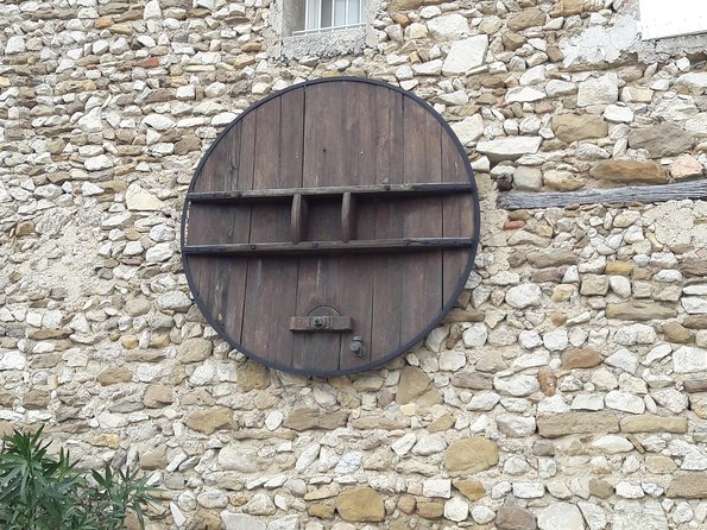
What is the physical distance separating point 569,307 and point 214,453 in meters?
1.69

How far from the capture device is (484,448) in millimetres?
3372

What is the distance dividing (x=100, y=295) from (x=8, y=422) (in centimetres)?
75

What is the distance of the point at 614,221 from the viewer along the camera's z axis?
11.4 ft

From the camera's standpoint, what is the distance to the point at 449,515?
131 inches

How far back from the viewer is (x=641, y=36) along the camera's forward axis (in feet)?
11.9

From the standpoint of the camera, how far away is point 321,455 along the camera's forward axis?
11.7 ft

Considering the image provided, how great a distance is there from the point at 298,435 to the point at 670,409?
5.08 ft

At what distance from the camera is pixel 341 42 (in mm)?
4060

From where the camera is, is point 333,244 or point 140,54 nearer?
point 333,244

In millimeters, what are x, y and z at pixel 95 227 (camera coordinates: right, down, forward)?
(-1299, -189, 4183)

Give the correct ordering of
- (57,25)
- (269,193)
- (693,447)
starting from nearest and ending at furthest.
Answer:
(693,447) < (269,193) < (57,25)

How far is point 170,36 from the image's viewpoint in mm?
4314

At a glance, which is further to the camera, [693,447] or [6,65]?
[6,65]

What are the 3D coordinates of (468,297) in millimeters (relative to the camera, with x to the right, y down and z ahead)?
(498, 141, 3558)

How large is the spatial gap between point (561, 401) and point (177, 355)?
1.76m

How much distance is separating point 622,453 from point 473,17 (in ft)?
6.83

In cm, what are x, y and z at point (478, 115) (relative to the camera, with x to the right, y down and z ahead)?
(57, -68, 376)

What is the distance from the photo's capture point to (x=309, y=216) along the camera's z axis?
3.76 m

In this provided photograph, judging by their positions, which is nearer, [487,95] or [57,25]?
[487,95]

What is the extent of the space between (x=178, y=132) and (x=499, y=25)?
1660 mm

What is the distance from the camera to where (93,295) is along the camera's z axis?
4.09m

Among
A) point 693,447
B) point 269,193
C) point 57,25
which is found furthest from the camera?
point 57,25
